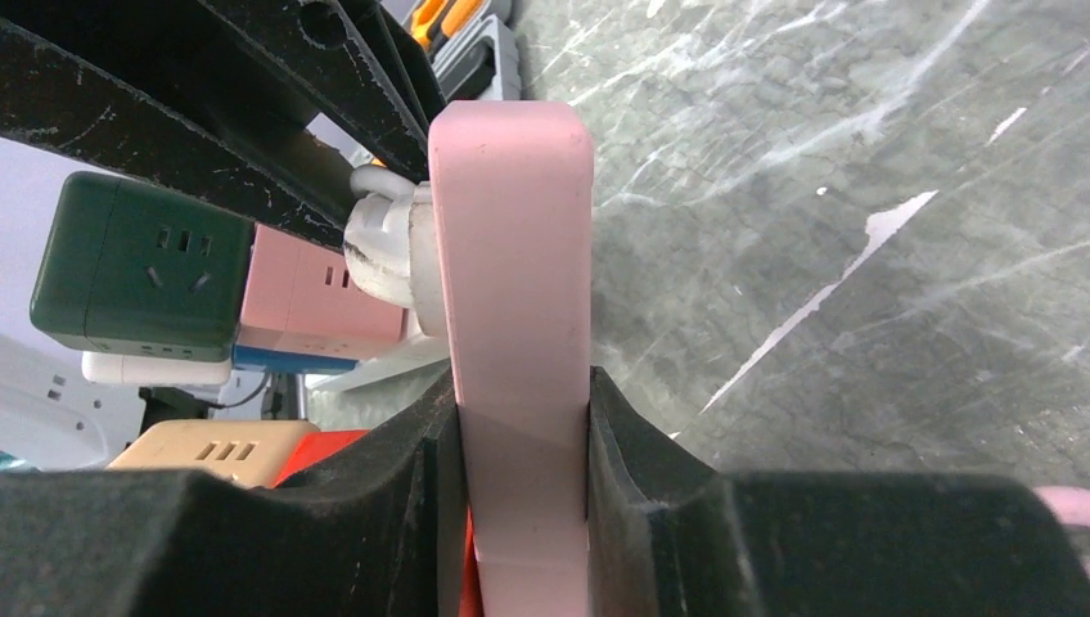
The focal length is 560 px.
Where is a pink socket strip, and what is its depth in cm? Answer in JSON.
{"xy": [509, 147], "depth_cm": 9.1}
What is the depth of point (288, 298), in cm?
21.4
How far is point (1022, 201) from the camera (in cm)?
14.8
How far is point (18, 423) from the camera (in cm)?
33.9
